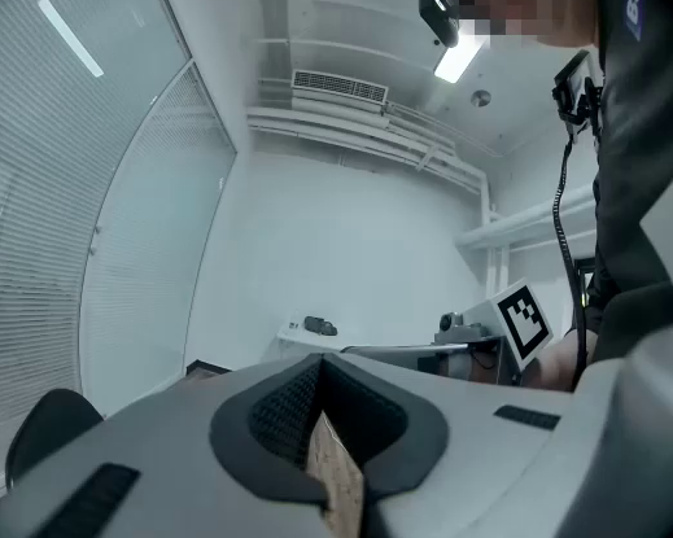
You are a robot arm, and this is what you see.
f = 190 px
Is the point at (319, 175) in excess of 100 centimetres from the lens?
Yes.
Find the depth of the point at (339, 294). In centimetres, please. Spell it out.
Two hundred five centimetres.
How far is the point at (420, 182) located from the point at (339, 294) (centimetres)? Spell it out.
One hundred eighty centimetres.
